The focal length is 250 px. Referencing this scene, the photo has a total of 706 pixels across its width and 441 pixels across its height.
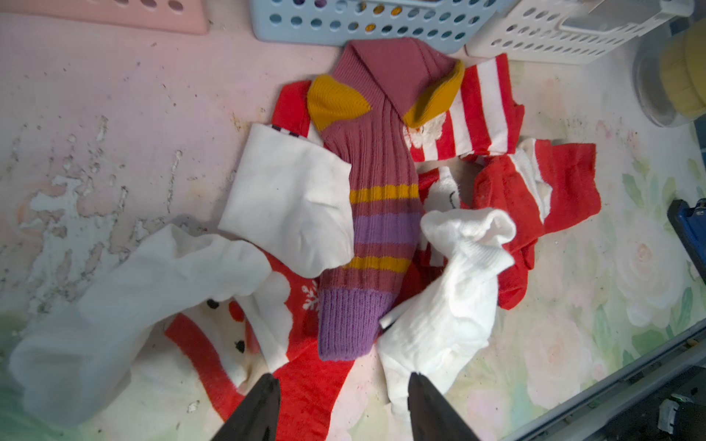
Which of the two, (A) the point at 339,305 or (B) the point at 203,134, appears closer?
(A) the point at 339,305

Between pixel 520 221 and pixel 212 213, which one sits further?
pixel 520 221

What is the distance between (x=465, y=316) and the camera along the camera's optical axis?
0.463ft

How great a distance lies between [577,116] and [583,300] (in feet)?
0.677

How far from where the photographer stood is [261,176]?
0.167 metres

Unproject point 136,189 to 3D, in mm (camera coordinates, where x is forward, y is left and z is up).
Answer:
(159, 135, 28)

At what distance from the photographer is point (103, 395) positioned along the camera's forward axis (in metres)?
0.119

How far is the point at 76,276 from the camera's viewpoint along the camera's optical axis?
0.480 ft

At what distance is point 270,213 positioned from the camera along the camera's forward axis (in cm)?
16.0

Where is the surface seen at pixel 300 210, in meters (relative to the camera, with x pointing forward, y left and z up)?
(0.156, 0.029, 0.014)

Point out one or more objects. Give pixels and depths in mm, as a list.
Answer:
- crumpled white sock [451,305]: 137 mm
- red sock [316,385]: 172 mm

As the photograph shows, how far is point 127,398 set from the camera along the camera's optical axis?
147 millimetres

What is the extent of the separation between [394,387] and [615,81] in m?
0.465

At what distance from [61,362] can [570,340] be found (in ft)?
1.329

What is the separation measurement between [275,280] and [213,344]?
5.1 centimetres

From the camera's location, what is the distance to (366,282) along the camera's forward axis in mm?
164

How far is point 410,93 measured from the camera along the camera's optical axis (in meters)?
0.202

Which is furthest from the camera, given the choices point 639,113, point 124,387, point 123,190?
point 639,113
